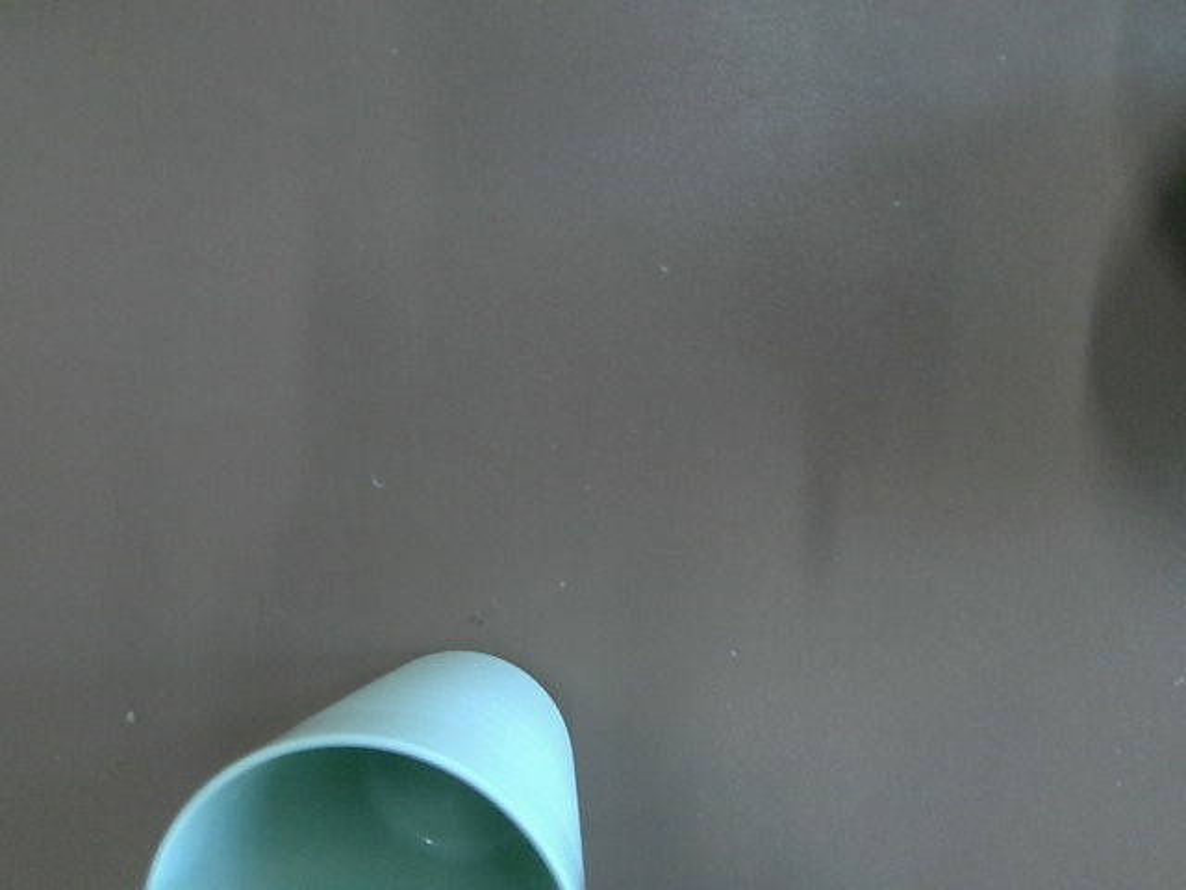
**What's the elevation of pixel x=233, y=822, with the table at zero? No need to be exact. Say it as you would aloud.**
Six centimetres

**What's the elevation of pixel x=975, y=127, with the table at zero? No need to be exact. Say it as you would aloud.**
Zero centimetres

